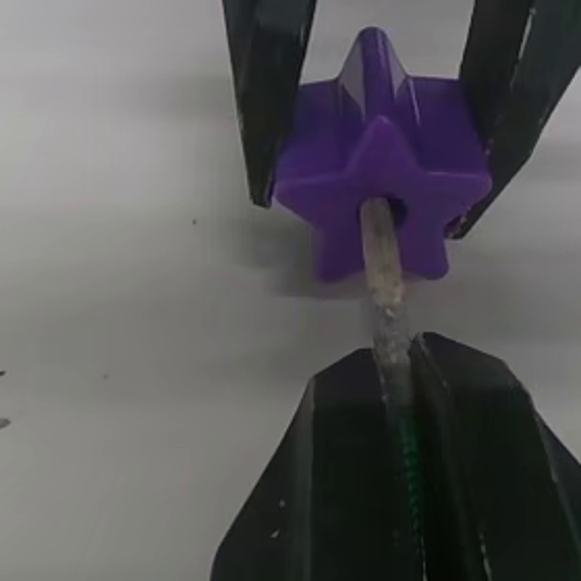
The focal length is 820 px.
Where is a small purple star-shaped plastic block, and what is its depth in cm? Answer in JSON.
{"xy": [378, 131], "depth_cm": 11.7}
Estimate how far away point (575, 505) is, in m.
0.067
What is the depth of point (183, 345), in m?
0.129
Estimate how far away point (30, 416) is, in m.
0.119
